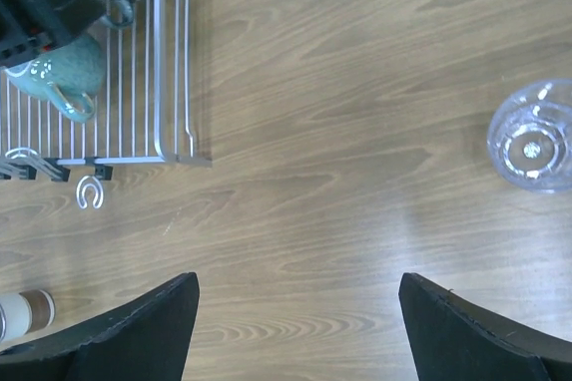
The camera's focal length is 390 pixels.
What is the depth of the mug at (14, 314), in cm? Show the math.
Actual size ≈ 6.9 cm
Opposite edges: (12, 294), (17, 337)
Size in the image = √((17 - 12)² + (337 - 294)²) = 43 px
Depth = focal length · actual size / size in the image = 390 · 6.9 / 43 = 62.6 cm
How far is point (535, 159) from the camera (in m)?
0.373
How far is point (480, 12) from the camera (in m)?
0.384
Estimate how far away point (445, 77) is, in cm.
40.1
